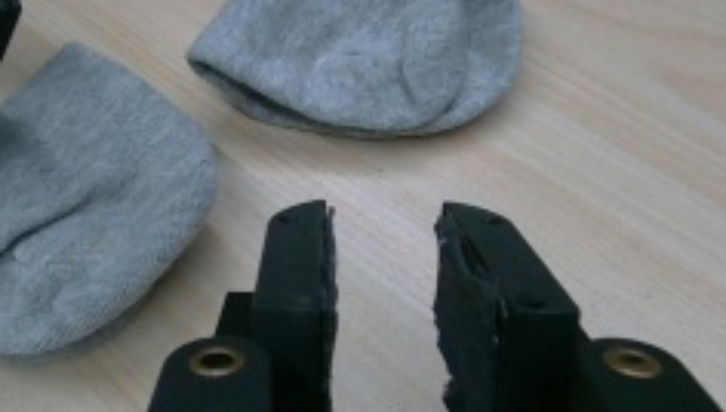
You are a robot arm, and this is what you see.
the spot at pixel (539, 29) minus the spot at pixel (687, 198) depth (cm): 3.6
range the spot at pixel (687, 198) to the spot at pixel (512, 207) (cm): 4.4
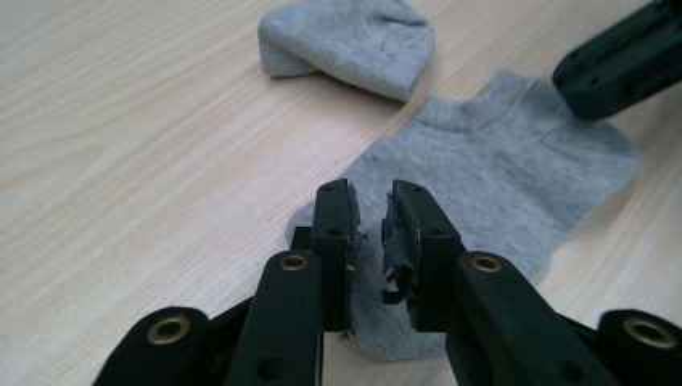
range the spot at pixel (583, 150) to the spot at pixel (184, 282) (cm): 16.8
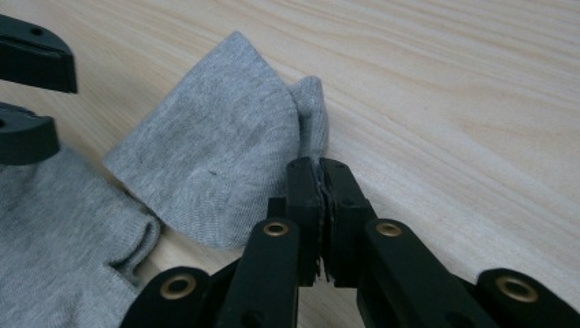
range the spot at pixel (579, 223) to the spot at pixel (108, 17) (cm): 27.4
